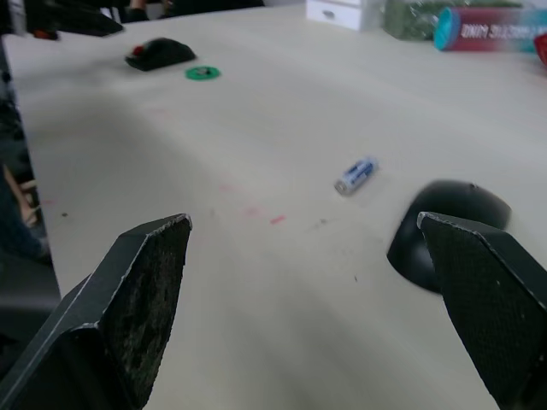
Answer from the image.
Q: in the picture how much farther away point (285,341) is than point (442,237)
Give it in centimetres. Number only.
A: 7.1
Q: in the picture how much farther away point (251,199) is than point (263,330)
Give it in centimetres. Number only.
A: 8.4
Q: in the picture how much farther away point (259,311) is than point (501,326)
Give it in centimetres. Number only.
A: 11.0
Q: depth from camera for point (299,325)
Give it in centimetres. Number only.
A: 17.1
